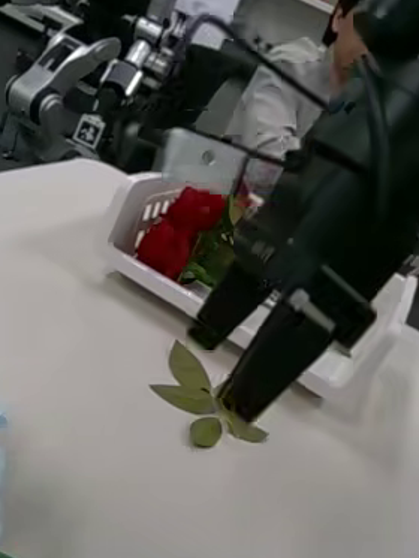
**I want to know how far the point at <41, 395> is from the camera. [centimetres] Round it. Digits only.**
50

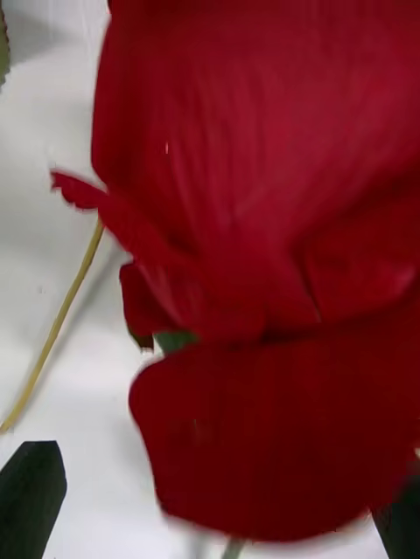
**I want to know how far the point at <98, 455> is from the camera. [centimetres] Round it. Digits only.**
14

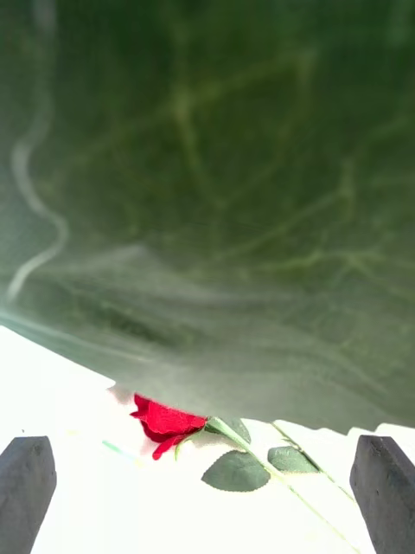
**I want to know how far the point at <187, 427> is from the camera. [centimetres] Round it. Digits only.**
26

